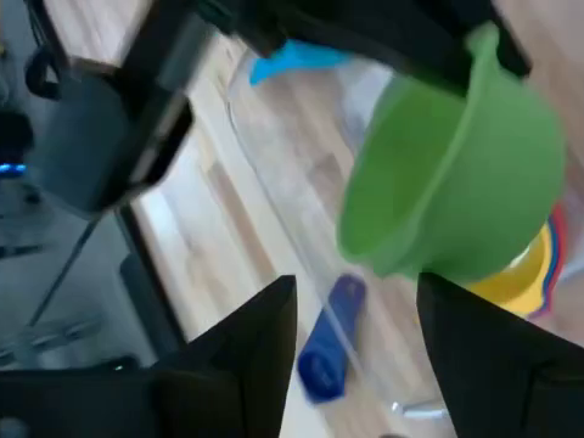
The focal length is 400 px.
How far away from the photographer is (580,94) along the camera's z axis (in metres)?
0.222

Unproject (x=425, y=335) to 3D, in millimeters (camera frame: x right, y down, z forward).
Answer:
(33, 29, 96)

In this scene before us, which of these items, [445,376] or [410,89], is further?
[410,89]

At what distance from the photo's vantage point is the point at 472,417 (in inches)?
2.87

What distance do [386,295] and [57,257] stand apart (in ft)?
12.315

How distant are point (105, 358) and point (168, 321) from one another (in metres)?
3.013

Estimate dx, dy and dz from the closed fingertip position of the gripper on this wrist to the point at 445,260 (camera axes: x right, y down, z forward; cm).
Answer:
(2.4, -0.9, -0.5)

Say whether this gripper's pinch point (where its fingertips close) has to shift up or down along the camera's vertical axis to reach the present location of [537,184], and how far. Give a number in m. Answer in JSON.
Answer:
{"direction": "up", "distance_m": 0.029}

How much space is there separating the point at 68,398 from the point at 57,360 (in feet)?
13.528

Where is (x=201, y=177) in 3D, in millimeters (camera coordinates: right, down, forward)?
(-109, -51, 488)

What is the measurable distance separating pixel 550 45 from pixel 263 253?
12.37 inches

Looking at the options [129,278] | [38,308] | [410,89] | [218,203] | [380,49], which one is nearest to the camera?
[380,49]

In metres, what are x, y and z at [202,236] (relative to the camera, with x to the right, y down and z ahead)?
(-0.112, 0.022, 0.506)

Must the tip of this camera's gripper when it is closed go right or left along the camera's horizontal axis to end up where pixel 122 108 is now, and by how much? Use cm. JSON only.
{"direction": "left", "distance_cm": 5.6}

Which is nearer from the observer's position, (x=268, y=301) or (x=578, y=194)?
(x=268, y=301)

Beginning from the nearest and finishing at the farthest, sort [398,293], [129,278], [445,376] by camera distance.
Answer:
1. [445,376]
2. [398,293]
3. [129,278]

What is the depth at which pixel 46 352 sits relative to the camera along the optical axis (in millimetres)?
3361

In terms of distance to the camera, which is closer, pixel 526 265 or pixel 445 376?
pixel 445 376

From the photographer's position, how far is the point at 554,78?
9.07 inches

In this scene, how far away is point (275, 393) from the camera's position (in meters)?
0.080

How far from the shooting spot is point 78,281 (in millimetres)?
3244

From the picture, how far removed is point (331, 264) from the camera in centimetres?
37.4

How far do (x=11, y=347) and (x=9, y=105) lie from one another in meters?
2.049

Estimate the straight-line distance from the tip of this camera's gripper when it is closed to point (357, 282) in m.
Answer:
0.252

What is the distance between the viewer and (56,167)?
0.309 feet

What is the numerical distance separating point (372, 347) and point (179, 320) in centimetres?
32.5

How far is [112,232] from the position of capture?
8.771 feet
